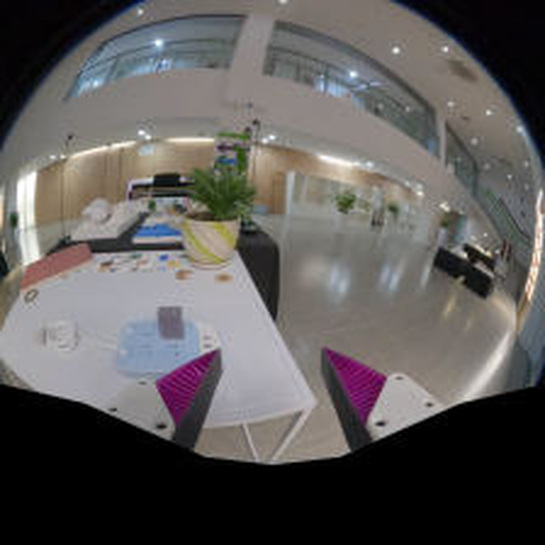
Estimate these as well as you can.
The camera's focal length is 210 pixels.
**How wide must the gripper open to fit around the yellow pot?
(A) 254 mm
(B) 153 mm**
B

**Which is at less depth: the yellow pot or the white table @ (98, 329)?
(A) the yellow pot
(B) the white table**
B

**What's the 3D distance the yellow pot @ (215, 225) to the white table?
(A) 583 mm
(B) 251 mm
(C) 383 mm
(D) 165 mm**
C

